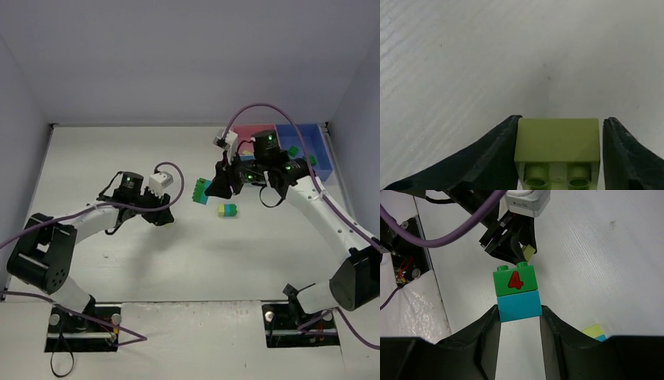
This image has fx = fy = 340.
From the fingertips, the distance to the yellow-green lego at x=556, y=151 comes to 0.025 meters.
